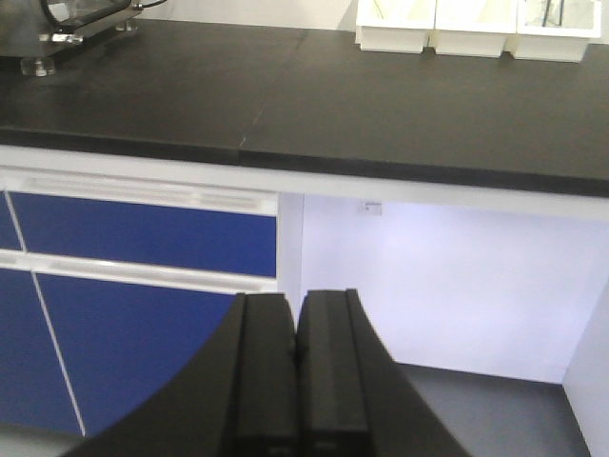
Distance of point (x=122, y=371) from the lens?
33.1in.
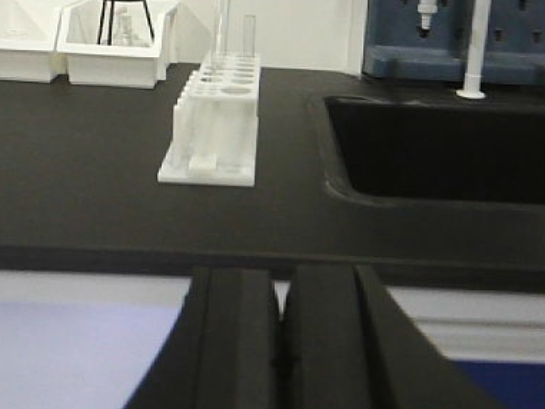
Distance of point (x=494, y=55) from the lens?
48.6in.
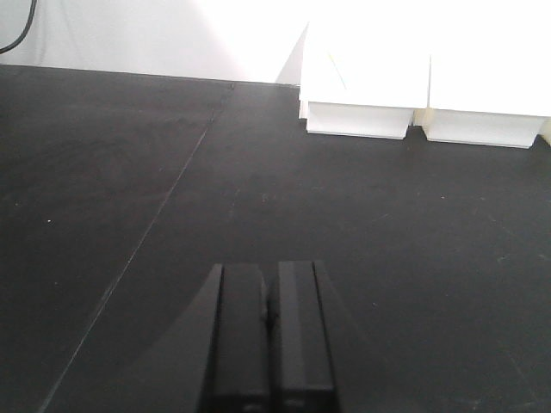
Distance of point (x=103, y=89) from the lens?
27.4in.
